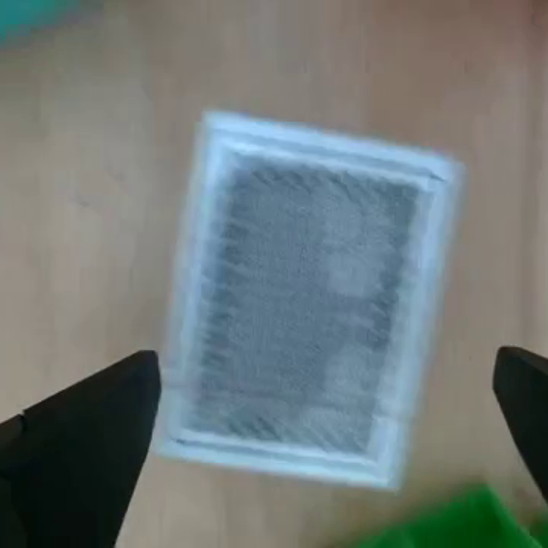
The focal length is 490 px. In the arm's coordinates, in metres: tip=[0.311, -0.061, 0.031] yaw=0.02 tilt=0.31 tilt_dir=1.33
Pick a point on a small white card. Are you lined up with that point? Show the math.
Small white card: pixel (309, 299)
Going straight down, the gripper lands at: (301, 335)
Error right in the image ≈ 0.002 m
Error up in the image ≈ 0.011 m
Image right, in the arm's axes = (cos(yaw), sin(yaw)) = (cos(0.02), sin(0.02)) = (1.000, 0.020)
Image up, in the arm's axes = (-sin(yaw), cos(yaw)) = (-0.020, 1.000)
Move = error right * image right + error up * image up = 0.002 * (1.000, 0.020) + 0.011 * (-0.020, 1.000) = (0.002, 0.011) m
Target = tip + move = (0.311, -0.061) + (0.002, 0.011) = (0.313, -0.050) m
Distance to move = sqrt(0.002^2 + 0.011^2) = 0.011 m
Lined up (within 0.02 m)? 0.011 < 0.02, so yes
